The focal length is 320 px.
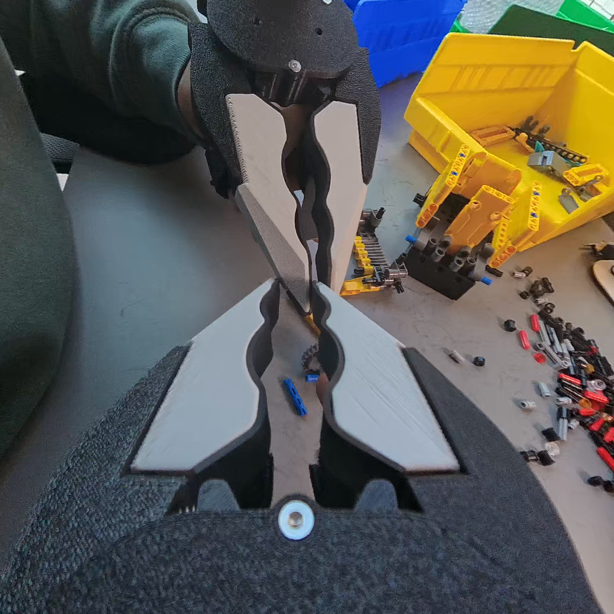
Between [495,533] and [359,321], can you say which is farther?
[359,321]

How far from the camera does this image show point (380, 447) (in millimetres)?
67

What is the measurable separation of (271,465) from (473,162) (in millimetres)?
282

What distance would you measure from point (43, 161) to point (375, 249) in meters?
0.238

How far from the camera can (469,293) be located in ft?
0.922

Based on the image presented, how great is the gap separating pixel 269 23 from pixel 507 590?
0.659ft

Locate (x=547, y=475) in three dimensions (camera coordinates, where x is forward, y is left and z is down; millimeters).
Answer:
(207, -155, 109)

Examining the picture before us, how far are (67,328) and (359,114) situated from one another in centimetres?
19.9

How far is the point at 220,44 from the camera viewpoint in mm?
140

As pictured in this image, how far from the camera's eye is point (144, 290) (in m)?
0.207

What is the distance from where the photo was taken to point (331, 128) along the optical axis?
0.156 m

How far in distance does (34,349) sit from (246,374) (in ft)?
0.451

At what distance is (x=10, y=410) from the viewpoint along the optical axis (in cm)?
14.3

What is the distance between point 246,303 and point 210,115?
86 mm

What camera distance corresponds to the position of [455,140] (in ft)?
1.068

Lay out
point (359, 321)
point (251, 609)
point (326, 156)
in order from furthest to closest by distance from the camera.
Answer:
point (326, 156) → point (359, 321) → point (251, 609)

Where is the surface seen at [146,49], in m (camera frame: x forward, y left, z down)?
(0.205, 0.103, -0.165)

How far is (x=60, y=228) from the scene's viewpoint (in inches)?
7.63

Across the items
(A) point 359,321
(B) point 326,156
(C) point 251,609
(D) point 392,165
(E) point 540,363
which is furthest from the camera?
(D) point 392,165

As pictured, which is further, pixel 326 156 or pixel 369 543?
pixel 326 156

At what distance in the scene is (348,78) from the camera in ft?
0.532

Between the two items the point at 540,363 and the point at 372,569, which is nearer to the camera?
the point at 372,569

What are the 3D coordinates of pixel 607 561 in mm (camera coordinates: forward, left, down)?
(187, -175, 148)
